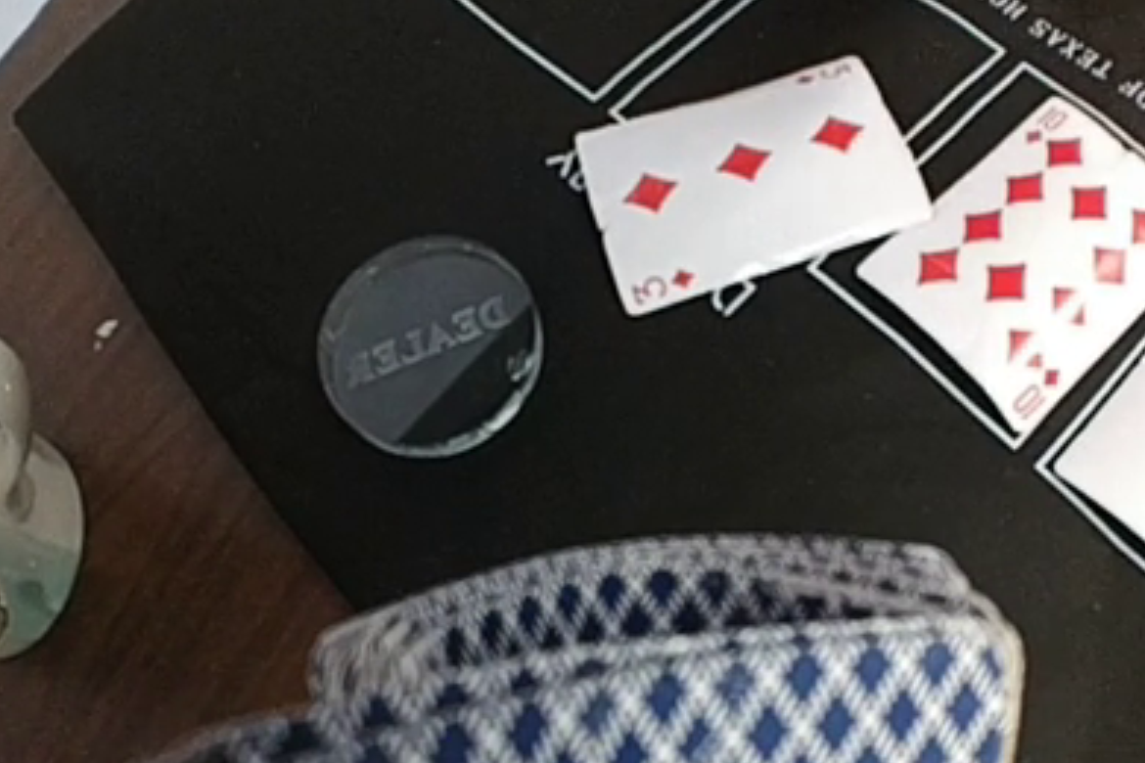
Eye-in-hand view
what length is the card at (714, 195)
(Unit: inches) 3.4 inches.
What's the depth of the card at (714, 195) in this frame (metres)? 0.258 metres.
